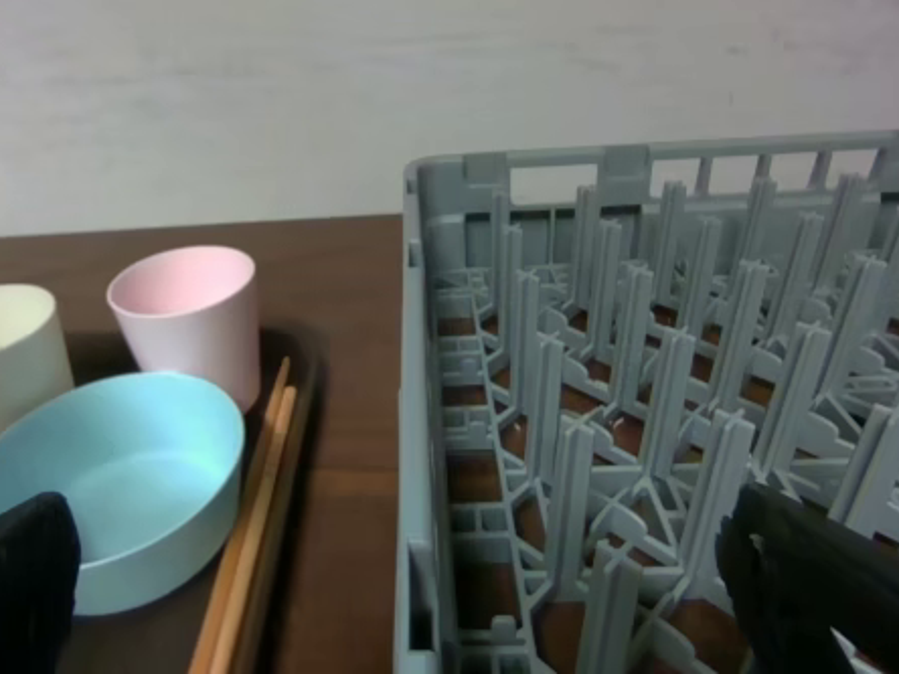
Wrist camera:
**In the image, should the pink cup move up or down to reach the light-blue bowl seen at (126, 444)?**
Down

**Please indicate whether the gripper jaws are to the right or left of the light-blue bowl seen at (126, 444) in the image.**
Right

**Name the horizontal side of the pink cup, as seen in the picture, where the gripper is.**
Right

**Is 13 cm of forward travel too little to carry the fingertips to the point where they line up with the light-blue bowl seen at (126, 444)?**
Yes

